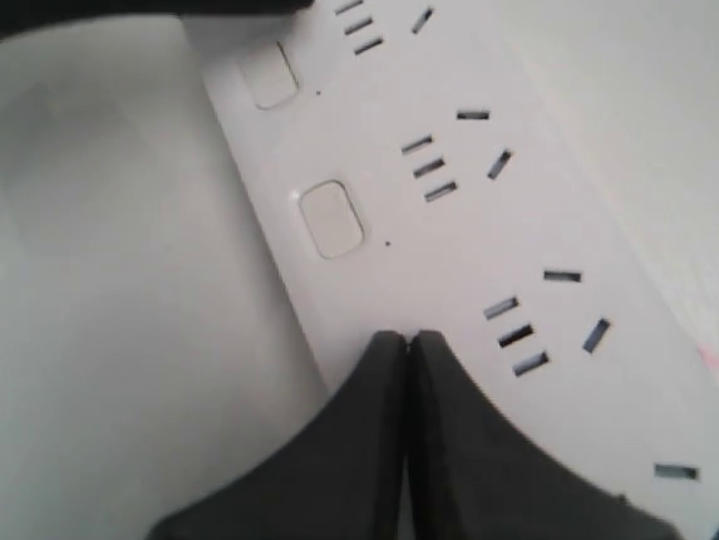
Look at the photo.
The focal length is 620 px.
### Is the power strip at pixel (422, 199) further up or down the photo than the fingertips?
up

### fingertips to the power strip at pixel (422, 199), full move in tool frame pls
right: 0.4 centimeters; up: 3.2 centimeters; forward: 3.5 centimeters

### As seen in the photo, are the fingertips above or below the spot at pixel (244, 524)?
above

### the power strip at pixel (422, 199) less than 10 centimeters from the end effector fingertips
yes

